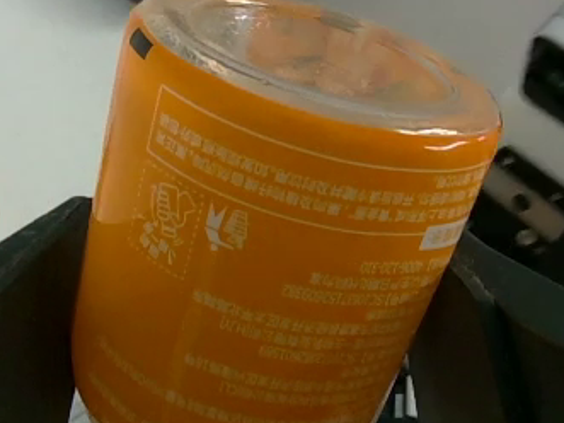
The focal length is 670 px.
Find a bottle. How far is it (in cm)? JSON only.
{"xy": [282, 229], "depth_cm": 8.7}
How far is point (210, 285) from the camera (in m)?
0.091
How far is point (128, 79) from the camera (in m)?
0.095
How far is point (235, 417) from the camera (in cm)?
9.9
